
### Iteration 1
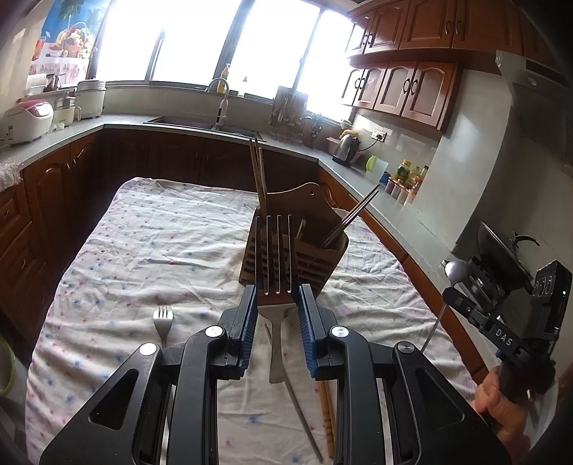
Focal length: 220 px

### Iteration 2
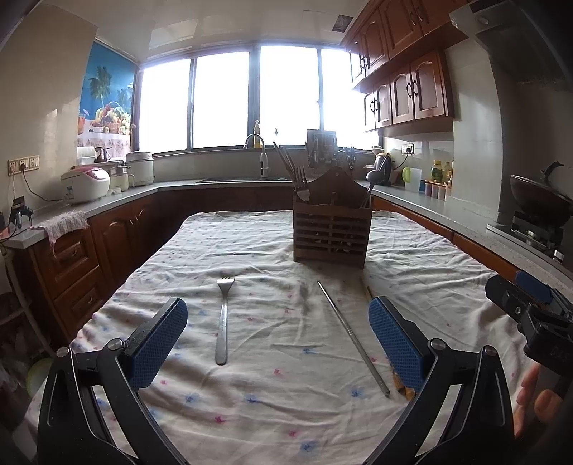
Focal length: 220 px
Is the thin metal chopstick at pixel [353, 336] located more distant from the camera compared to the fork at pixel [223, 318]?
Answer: no
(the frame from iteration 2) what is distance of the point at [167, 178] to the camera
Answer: 195.7 cm
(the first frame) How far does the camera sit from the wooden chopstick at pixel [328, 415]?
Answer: 20.8 cm
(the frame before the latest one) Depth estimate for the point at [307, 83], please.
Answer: 167.9 cm
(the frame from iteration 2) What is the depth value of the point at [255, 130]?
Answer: 180.3 cm
